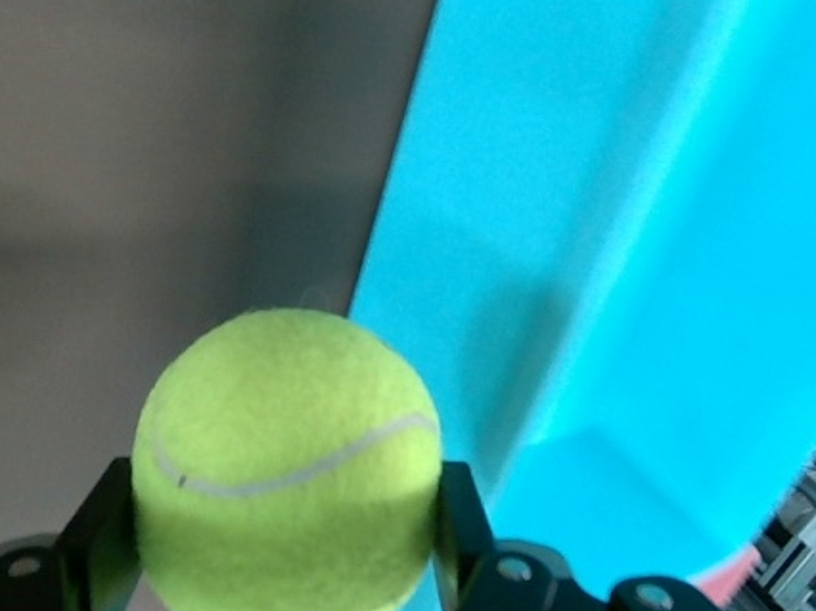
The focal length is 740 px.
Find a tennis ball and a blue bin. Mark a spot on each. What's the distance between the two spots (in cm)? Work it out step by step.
Tennis ball: at (286, 462), depth: about 13.2 cm
Blue bin: at (665, 225), depth: about 37.5 cm
Difference in the image plane: about 17.9 cm
Depth difference = 37.5 - 13.2 = 24.3 cm
Straight-line distance = sqrt(difference in the image plane^2 + depth difference^2) = sqrt(17.9^2 + 24.3^2) = 30.2 cm
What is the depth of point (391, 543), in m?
0.135
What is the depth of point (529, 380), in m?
0.200
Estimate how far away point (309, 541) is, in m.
0.129
